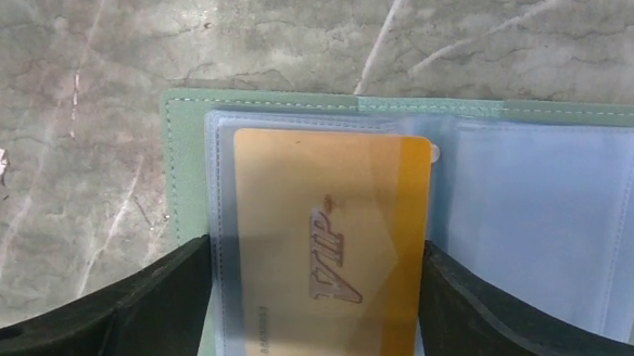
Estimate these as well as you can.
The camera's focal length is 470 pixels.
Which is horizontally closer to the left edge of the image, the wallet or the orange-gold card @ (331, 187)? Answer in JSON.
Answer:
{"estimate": "the orange-gold card"}
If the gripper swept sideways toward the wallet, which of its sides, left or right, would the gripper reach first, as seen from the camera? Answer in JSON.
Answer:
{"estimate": "left"}
